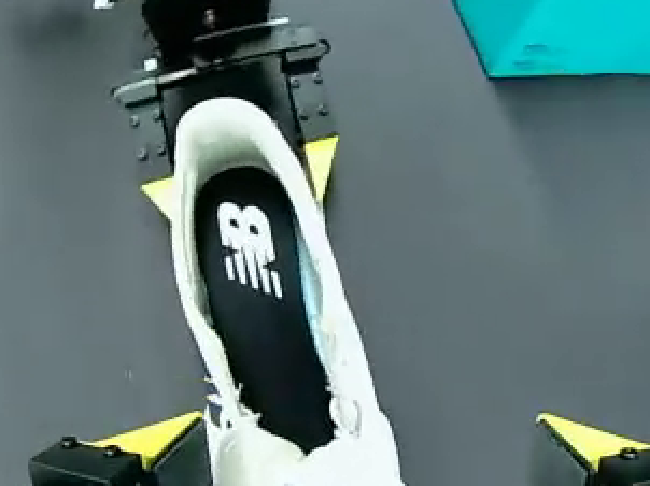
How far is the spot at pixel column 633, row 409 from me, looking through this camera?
27.3 centimeters
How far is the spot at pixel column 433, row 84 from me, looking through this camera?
33.1 centimeters
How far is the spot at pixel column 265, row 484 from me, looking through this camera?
20.3 centimeters
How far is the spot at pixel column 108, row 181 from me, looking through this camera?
30.9 centimeters
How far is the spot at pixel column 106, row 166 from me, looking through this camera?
31.1 centimeters
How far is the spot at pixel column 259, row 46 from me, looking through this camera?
24.6 centimeters
